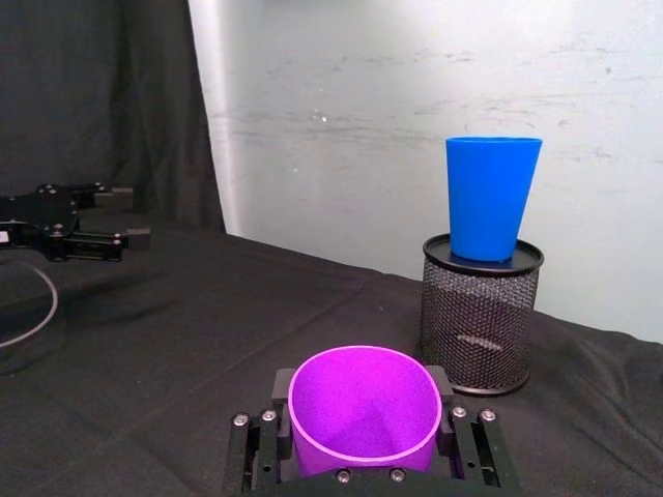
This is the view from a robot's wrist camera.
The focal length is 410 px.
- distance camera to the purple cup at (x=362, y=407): 16.7 centimetres.
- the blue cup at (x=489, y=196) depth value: 26.4 centimetres.
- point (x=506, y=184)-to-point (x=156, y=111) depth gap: 64.5 centimetres.
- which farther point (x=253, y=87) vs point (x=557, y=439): Point (x=253, y=87).
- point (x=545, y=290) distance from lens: 68.7 centimetres.
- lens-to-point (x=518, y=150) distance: 25.0 centimetres.
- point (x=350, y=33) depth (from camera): 77.1 centimetres.
